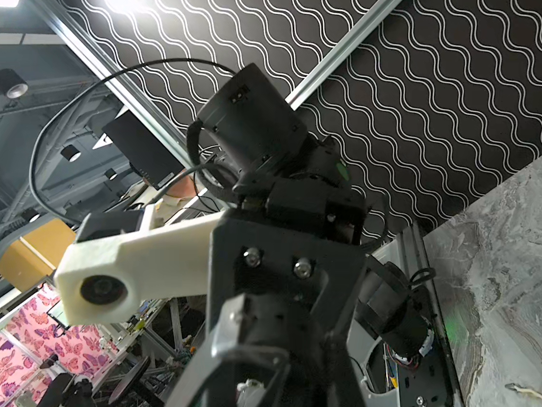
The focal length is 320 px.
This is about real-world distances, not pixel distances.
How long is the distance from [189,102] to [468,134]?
0.62 m

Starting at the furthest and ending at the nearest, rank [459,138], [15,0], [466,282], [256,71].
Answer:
[15,0], [459,138], [466,282], [256,71]

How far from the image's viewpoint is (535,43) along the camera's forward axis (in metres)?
0.51

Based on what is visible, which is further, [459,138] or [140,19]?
[140,19]

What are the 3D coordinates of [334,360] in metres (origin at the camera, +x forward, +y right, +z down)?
(0.083, 0.017, 0.037)

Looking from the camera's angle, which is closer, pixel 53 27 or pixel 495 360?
pixel 495 360

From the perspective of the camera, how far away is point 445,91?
1.928 ft

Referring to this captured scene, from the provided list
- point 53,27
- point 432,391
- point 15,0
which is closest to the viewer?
point 432,391

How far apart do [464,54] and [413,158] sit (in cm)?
21.8

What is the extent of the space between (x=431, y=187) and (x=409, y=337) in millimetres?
356

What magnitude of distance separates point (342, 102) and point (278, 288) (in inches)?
23.37

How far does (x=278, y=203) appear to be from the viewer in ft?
0.46

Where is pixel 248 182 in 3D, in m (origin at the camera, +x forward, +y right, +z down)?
(0.151, -0.010, -0.010)

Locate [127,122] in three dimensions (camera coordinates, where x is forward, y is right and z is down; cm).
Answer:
(87.6, -36.0, -19.9)

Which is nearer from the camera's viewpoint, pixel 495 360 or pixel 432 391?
pixel 495 360

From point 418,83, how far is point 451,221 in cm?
27.3

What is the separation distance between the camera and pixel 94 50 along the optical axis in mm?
745

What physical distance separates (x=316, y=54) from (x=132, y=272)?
0.57 metres

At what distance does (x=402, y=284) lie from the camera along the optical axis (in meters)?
0.43

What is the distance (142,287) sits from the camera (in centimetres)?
17.2

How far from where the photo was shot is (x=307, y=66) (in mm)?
636

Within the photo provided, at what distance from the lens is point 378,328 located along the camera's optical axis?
0.43 m

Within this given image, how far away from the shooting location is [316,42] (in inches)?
24.09
